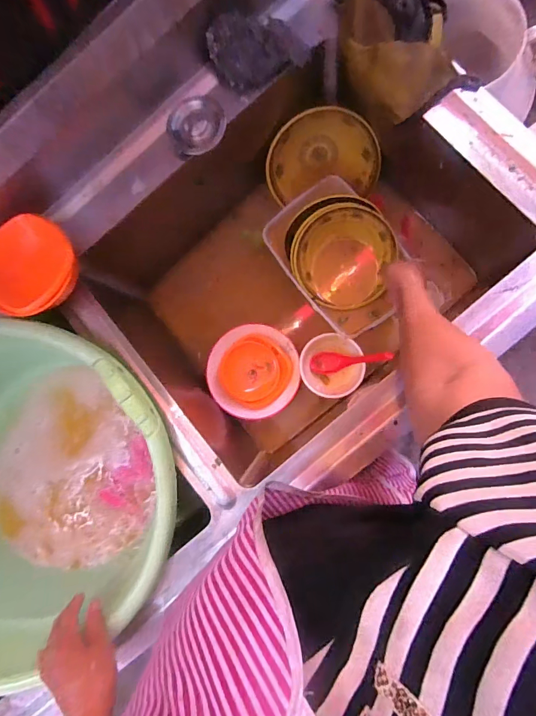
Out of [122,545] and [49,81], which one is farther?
[122,545]

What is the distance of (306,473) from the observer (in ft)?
1.589

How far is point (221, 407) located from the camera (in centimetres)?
68.2

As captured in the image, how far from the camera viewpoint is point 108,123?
0.527 meters

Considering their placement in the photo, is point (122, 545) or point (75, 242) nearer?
point (75, 242)

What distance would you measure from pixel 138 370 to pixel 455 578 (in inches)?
17.60

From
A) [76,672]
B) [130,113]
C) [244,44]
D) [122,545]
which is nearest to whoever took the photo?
[76,672]

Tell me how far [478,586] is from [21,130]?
23.58 inches

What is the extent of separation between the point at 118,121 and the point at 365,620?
63.5 cm

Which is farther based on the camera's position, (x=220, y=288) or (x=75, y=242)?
(x=220, y=288)

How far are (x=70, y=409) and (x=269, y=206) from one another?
525 millimetres

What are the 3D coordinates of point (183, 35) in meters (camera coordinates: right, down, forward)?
(-0.120, -0.459, 0.520)

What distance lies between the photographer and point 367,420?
1.565ft

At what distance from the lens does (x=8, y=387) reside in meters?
0.662

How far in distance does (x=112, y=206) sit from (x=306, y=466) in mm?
450

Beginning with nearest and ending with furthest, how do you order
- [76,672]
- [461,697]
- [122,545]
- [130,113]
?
[461,697]
[76,672]
[130,113]
[122,545]

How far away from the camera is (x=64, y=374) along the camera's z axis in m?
0.669

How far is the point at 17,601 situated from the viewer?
25.78 inches

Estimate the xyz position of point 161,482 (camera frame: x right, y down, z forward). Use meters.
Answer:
(-0.134, 0.156, 0.485)

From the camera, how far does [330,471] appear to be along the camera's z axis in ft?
1.558

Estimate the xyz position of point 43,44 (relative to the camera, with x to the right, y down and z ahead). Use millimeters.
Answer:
(-248, -346, 406)

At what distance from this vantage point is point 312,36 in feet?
1.714

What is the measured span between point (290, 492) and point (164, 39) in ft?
2.039
